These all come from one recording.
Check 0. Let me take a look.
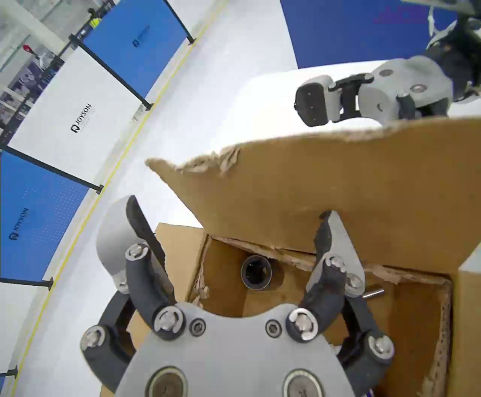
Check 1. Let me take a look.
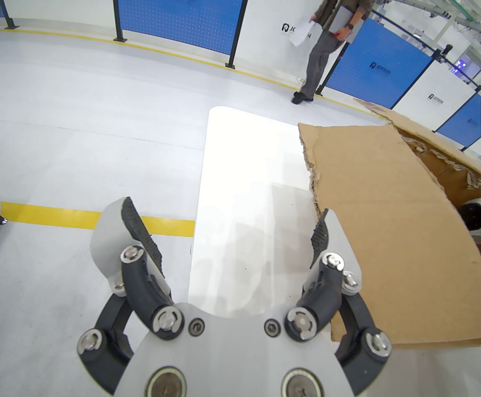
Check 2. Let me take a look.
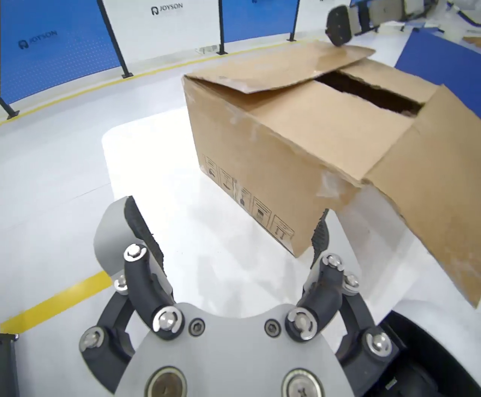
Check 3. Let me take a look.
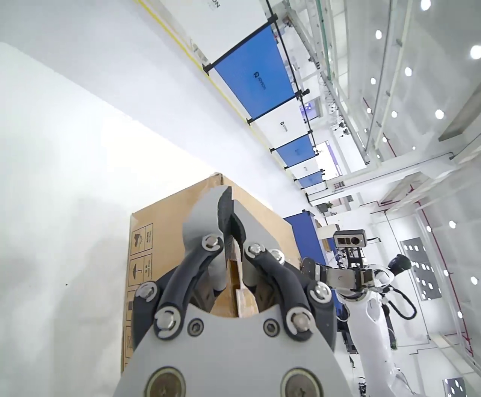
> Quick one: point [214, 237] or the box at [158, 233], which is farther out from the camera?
box at [158, 233]
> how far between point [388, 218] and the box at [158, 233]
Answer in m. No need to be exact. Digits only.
7.7
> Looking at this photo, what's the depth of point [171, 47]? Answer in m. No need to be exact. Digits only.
2.0
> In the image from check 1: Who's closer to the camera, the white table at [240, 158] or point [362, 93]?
white table at [240, 158]
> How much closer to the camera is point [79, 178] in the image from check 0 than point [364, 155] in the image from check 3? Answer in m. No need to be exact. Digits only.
3.3
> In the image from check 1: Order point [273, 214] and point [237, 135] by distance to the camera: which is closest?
point [273, 214]
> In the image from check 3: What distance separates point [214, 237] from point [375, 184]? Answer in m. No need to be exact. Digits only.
6.4
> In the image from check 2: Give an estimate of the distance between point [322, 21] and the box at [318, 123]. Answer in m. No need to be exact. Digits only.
4.7
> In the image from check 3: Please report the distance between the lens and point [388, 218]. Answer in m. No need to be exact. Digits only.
5.8
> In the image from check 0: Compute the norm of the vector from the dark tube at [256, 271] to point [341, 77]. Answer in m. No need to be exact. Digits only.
0.5
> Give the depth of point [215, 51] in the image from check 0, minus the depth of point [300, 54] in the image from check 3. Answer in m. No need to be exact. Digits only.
-1.7
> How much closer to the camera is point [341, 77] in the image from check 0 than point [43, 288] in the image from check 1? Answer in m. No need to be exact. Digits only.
0.2
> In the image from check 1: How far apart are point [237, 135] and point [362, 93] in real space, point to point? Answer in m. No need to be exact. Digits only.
3.5
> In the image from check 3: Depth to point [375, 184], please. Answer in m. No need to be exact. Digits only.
5.0
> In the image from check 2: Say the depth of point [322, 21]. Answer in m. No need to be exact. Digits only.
3.1
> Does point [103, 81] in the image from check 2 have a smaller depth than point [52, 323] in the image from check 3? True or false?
False
